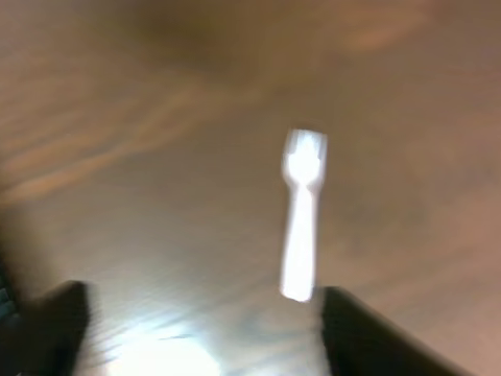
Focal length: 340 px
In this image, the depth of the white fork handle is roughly 32.7 centimeters.
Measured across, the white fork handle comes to 3.0 centimeters.
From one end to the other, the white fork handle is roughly 10.8 centimeters.
